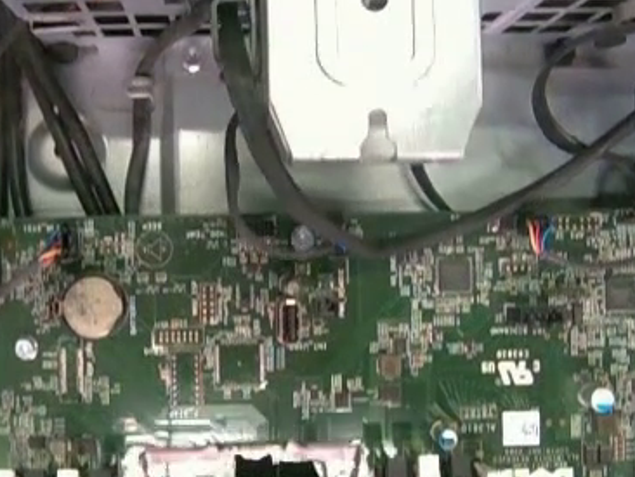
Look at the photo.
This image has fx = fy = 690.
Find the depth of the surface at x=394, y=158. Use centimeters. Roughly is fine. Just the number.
16

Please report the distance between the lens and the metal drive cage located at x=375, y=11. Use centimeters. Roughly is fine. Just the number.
16

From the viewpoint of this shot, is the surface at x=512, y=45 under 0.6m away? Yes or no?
Yes

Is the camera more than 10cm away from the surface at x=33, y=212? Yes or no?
Yes

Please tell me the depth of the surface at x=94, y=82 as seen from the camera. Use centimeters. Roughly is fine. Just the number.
25

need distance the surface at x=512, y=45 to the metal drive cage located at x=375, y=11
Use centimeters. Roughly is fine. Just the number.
12

